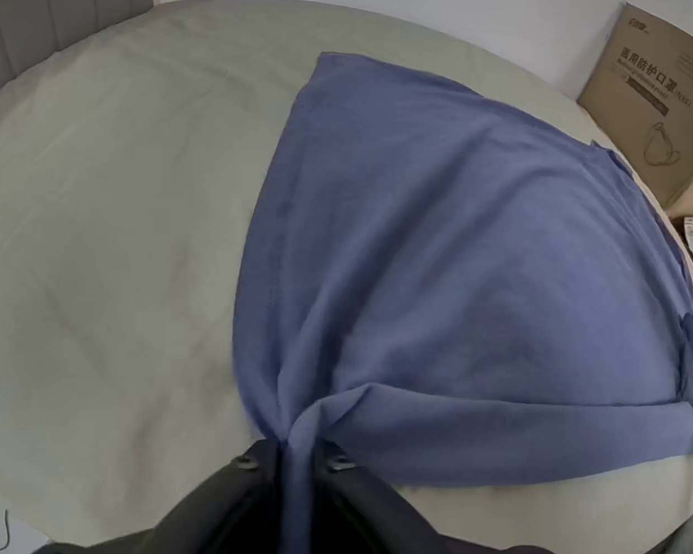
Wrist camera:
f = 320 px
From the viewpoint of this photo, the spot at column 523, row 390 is 155 mm away.
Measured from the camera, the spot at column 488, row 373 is 156 mm away.
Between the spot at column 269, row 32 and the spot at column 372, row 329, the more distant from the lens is the spot at column 269, row 32.
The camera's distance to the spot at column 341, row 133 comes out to 241 mm.
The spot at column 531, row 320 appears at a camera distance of 179 mm.
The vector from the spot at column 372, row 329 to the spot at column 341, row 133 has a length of 167 mm.
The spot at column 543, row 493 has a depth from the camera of 132 mm.
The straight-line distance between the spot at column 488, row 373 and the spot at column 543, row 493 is 85 mm.
